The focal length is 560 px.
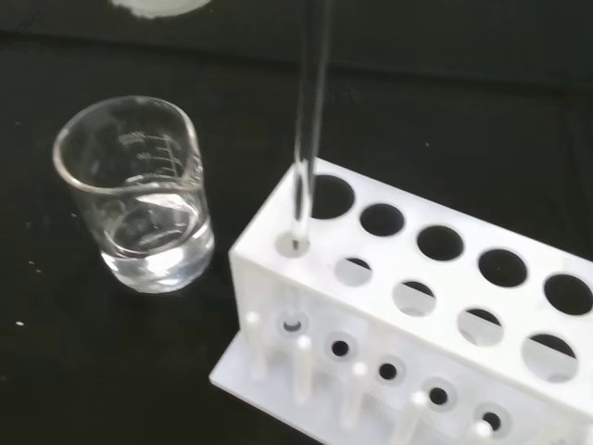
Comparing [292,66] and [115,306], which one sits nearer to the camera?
[115,306]

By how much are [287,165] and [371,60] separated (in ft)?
0.441

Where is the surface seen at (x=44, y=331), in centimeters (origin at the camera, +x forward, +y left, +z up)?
(32.5, 14.5, -6.2)

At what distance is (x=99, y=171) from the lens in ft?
1.027

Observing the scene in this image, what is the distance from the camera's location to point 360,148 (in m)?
0.411

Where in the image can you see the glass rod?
(310, 111)

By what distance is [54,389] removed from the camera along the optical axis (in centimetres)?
30.5

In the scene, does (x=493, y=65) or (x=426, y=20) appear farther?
(x=426, y=20)

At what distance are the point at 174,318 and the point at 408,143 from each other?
20.8 centimetres

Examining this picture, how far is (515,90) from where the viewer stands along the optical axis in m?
0.449

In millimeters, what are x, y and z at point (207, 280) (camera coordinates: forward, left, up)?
(345, 56, -35)

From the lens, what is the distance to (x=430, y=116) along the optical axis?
0.432m

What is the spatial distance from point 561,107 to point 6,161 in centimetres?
41.0

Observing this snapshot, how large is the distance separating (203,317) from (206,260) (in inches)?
1.41

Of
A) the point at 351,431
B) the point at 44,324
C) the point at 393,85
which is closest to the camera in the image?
the point at 351,431

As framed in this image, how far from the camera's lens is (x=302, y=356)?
25.4 centimetres

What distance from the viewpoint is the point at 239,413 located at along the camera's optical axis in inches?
11.72

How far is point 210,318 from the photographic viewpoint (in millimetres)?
330
